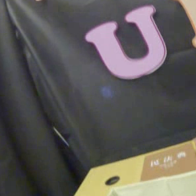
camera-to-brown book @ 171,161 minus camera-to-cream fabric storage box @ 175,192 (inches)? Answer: 11.2 in.
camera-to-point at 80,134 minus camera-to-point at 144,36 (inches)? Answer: 5.9 in.
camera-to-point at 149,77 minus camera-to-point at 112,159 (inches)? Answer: -5.3 in.
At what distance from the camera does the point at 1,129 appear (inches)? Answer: 34.2 in.
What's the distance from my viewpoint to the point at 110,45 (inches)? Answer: 35.6 in.
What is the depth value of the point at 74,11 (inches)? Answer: 36.7 in.
